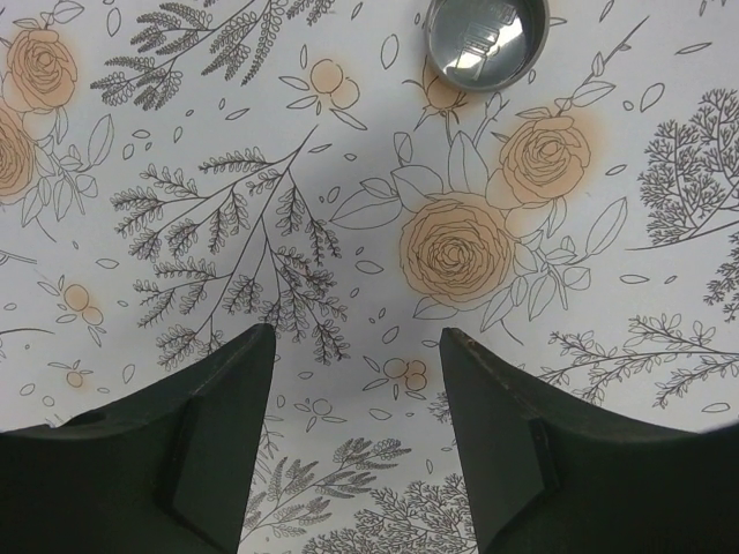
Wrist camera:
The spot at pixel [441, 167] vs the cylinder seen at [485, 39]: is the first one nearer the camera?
No.

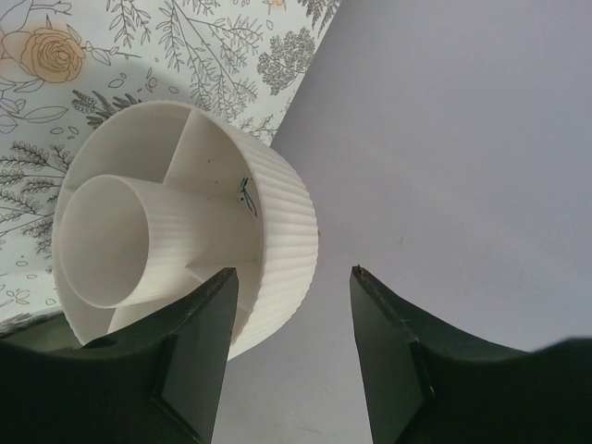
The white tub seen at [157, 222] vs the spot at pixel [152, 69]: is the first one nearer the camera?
Yes.

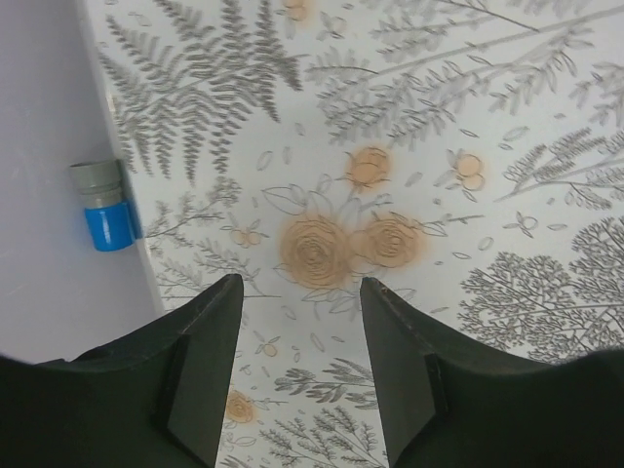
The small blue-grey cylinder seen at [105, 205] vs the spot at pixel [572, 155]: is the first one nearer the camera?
No.

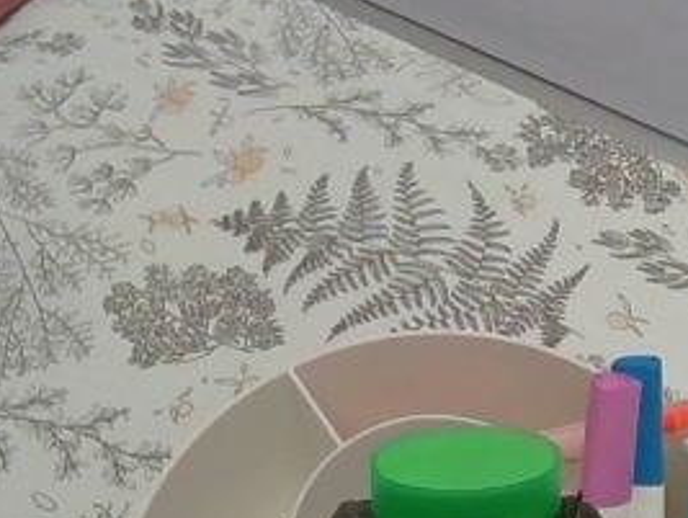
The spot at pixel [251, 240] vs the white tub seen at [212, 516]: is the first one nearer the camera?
No.

